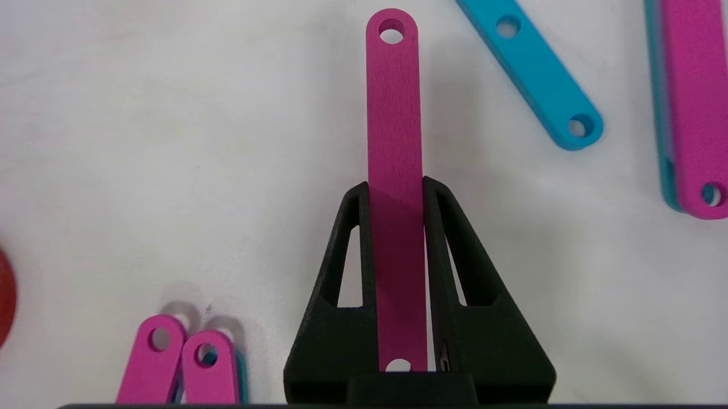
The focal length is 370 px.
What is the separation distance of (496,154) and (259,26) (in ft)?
0.402

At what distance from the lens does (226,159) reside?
164 millimetres

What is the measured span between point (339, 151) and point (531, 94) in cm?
8.2

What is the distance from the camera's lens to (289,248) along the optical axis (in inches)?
6.18

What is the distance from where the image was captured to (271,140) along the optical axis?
0.164 m

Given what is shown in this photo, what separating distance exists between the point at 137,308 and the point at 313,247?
0.265 feet

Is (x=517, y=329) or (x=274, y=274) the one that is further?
(x=274, y=274)

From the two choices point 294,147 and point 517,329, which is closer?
point 517,329

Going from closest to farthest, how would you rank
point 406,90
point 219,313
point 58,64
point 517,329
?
point 517,329
point 406,90
point 219,313
point 58,64

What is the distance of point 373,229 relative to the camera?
123 millimetres

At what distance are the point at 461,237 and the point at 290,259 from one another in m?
0.079

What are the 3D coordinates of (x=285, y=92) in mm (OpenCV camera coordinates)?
(-36, -53, 166)

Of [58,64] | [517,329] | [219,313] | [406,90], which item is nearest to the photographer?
[517,329]

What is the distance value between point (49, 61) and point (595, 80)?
253 mm

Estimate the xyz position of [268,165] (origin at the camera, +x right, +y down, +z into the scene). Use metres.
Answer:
(-0.043, -0.019, 0.162)

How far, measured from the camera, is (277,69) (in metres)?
0.168

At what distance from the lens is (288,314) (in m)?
0.154

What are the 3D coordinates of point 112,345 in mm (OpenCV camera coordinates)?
(-109, 58, 158)

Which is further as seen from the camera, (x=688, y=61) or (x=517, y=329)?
(x=688, y=61)

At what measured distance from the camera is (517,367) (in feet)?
0.229

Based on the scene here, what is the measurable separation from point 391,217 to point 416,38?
0.061m

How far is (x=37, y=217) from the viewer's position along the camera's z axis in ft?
0.551

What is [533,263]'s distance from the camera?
14.8 centimetres
